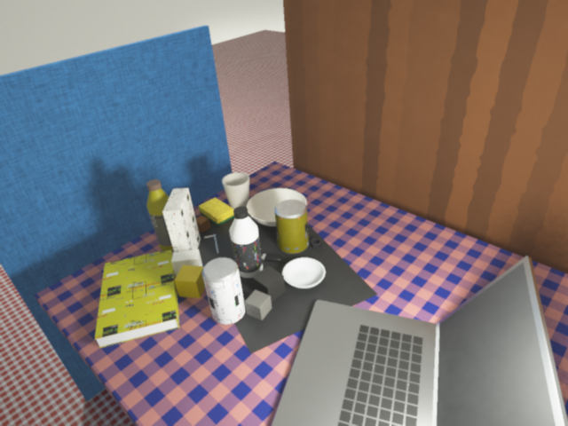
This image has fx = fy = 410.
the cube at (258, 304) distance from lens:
786mm
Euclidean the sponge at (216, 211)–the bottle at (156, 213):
184mm
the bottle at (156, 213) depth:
935mm
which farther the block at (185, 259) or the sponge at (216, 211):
the sponge
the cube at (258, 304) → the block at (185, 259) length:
210mm
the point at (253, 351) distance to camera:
743mm
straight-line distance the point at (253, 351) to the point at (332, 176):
734mm
